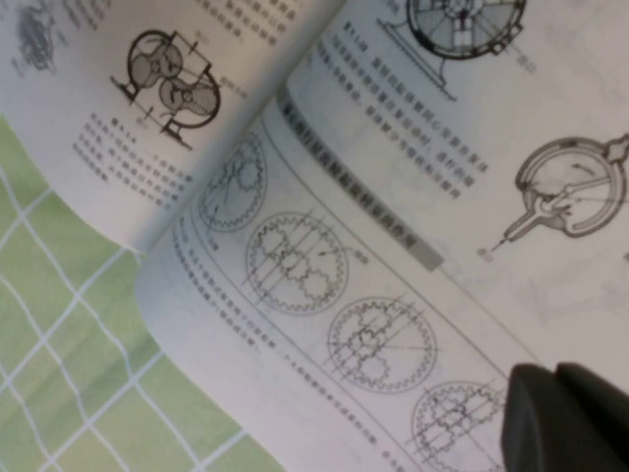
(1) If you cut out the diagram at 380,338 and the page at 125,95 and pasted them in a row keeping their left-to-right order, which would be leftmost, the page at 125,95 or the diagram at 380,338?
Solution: The page.
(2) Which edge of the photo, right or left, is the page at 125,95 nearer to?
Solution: Left.
